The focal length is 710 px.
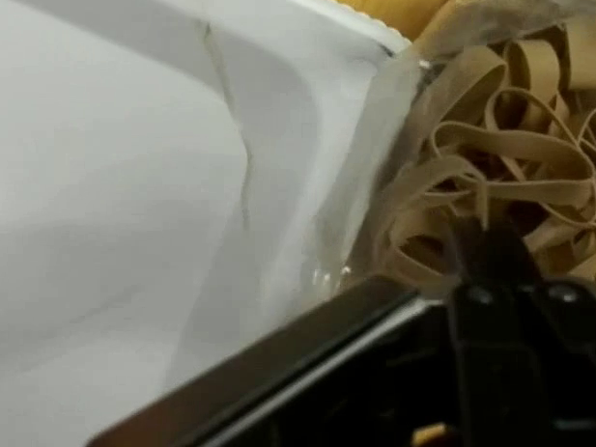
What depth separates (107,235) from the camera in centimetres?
25.2

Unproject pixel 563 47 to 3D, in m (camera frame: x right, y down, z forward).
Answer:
(0.093, -0.062, 0.240)

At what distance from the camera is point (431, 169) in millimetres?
235

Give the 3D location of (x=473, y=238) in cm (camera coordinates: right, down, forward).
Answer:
(3.8, 0.3, 15.1)

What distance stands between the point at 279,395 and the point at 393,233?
15.4 centimetres

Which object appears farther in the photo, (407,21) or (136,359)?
(407,21)

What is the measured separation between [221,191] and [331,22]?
0.069 m

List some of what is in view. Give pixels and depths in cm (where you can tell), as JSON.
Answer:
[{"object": "white box", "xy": [14, 162], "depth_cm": 24.8}, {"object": "rubber bands", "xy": [536, 149]}]

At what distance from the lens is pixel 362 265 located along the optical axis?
0.255 m

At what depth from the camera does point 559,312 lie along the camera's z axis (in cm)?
11.6

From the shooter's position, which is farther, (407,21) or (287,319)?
(407,21)

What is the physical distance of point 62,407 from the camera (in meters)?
0.265

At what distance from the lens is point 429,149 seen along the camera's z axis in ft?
0.773

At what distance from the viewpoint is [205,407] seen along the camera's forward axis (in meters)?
0.098

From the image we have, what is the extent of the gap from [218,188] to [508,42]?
112 millimetres

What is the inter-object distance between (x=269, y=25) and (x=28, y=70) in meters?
0.081

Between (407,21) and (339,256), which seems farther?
(407,21)

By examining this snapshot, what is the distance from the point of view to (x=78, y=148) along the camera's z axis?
9.71 inches
